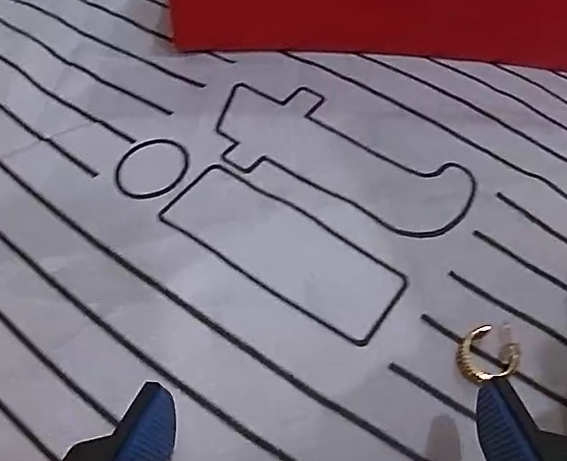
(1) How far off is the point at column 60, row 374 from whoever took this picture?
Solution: Estimated at 14 centimeters.
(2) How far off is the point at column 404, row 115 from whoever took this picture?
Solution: Estimated at 20 centimeters.
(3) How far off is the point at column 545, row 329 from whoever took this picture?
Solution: Estimated at 15 centimeters.
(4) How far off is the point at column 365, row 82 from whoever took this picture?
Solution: Estimated at 21 centimeters.
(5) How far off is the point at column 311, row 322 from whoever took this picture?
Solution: Estimated at 15 centimeters.
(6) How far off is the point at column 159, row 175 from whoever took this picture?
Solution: Estimated at 18 centimeters.
